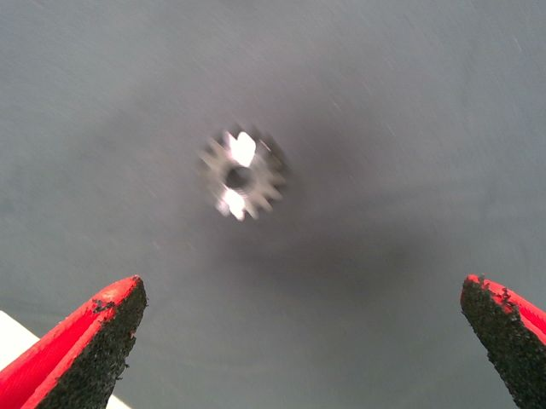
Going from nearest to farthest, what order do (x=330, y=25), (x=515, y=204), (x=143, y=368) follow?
1. (x=330, y=25)
2. (x=515, y=204)
3. (x=143, y=368)

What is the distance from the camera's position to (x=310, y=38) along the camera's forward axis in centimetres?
14.2

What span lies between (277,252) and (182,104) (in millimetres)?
95

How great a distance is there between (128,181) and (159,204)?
21 millimetres

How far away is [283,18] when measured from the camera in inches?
5.49

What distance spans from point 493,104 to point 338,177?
0.077 metres

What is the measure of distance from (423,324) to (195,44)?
20.9 centimetres

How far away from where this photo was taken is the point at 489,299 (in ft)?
0.271

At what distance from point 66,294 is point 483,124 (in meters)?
0.275

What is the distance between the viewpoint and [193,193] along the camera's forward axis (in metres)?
0.178

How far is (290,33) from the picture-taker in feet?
0.465

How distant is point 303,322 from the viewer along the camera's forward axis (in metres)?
0.219

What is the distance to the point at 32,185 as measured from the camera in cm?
18.8

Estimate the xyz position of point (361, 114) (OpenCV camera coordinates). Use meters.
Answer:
(0.039, -0.040, 0.154)

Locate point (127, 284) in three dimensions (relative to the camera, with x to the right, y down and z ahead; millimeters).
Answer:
(-41, 23, 88)

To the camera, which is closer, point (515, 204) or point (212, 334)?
point (515, 204)

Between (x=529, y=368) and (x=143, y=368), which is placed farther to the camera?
(x=143, y=368)

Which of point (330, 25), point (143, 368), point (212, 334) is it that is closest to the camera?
point (330, 25)

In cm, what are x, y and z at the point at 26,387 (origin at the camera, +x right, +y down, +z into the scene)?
(-4.7, 3.5, 6.1)

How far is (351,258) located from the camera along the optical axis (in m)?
0.188

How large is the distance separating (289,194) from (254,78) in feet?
0.198

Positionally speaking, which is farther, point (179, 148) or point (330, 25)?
point (179, 148)

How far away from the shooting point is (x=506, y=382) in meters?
0.079
